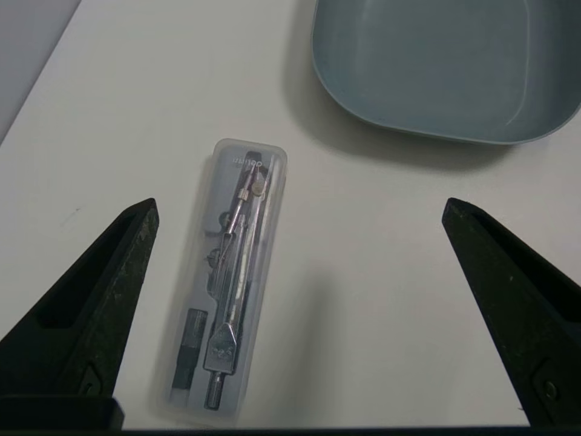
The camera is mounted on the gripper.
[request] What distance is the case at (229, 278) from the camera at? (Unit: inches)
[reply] I'd estimate 7.5in.
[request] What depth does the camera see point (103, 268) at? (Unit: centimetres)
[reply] Maybe 8.8cm.
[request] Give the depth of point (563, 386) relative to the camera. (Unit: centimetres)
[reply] Approximately 7.7cm.
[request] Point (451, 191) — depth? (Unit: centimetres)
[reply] About 21.0cm.
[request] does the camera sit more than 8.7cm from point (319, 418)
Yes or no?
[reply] yes
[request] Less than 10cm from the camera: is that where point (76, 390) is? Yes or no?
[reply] yes
